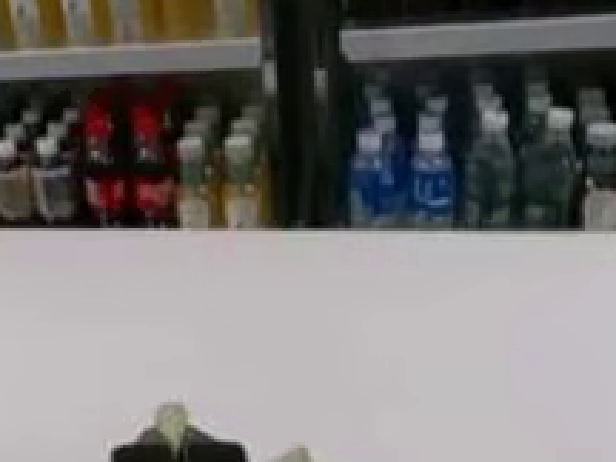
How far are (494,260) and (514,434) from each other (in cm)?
14.8

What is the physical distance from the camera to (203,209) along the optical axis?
1398 mm

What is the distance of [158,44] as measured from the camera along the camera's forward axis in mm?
1307

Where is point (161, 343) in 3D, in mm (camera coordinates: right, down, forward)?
(-80, 60, 499)

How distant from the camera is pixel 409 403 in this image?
454 mm

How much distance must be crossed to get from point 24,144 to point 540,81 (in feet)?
2.571

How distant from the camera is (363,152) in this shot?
4.388 feet

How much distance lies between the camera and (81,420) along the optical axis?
1.453 ft

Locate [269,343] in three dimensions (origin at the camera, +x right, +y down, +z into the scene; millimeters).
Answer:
(-22, 59, 499)

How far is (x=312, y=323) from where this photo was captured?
514mm

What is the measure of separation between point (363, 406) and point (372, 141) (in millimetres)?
918

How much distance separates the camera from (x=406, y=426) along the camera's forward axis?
440mm

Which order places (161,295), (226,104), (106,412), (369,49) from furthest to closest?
(226,104) → (369,49) → (161,295) → (106,412)

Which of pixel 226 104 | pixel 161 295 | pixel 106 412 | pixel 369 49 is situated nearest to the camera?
pixel 106 412

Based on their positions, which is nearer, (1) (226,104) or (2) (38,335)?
(2) (38,335)

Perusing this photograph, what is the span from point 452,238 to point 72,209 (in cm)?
95.5

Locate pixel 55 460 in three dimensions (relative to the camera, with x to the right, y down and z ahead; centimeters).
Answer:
(-11.6, 10.6, 41.9)

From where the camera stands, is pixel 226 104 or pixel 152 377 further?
pixel 226 104

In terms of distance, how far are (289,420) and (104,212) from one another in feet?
3.372

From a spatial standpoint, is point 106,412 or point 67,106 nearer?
point 106,412

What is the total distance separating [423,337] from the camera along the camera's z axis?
1.644 ft

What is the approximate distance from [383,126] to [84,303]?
912mm

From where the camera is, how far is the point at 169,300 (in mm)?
532
